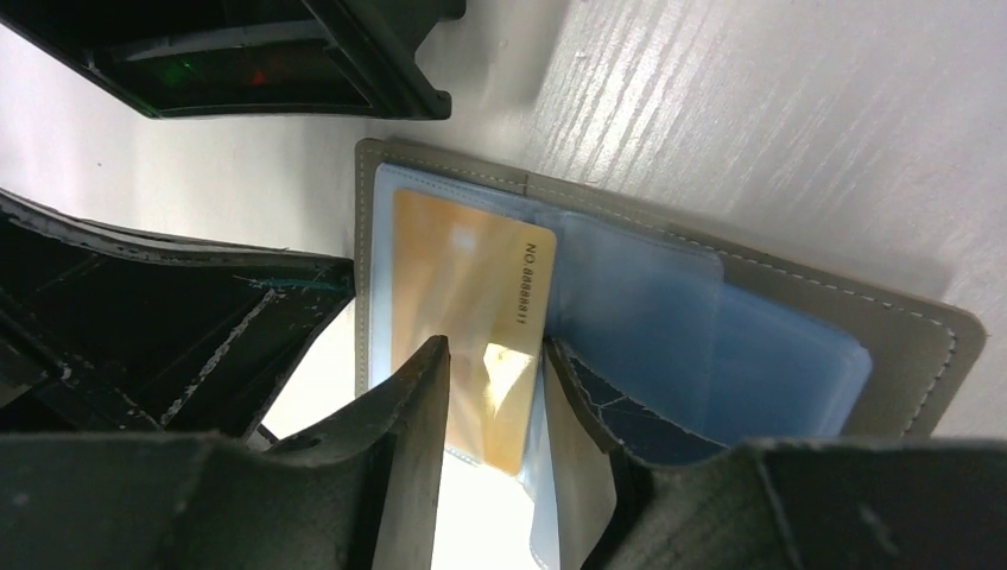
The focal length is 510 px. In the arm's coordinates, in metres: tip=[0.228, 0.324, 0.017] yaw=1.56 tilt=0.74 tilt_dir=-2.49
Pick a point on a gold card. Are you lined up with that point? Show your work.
Gold card: pixel (473, 255)
Where the gripper would land if it went straight down: (499, 341)
Offset right in the image ≈ -0.009 m
Offset up in the image ≈ 0.025 m
Image right, in the arm's axes = (cos(yaw), sin(yaw)) = (cos(1.56), sin(1.56)) = (0.011, 1.000)
Image up, in the arm's axes = (-sin(yaw), cos(yaw)) = (-1.000, 0.011)
Move = offset right × image right + offset up × image up = -0.009 × (0.011, 1.000) + 0.025 × (-1.000, 0.011) = (-0.025, -0.009) m
Goal = tip + move = (0.228, 0.324) + (-0.025, -0.009) = (0.203, 0.315) m
Length of the move = √((-0.025)² + (-0.009)²) = 0.027 m
Lined up (within 0.02 m)? 0.027 ≥ 0.02, so no
